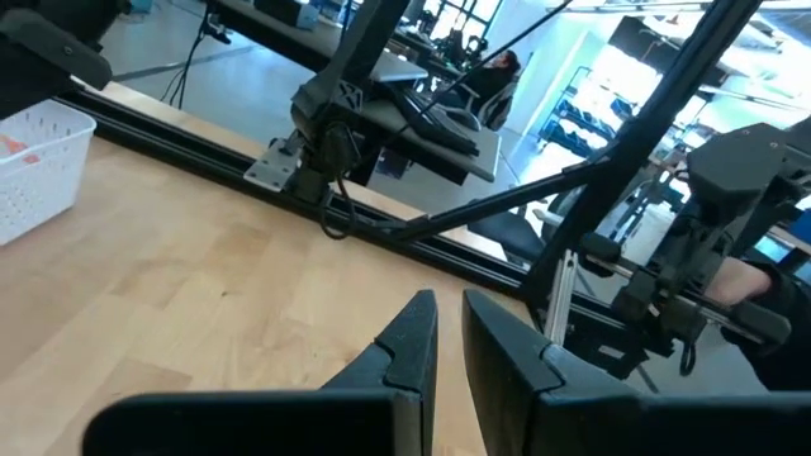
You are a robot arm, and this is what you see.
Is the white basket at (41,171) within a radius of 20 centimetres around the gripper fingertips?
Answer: No
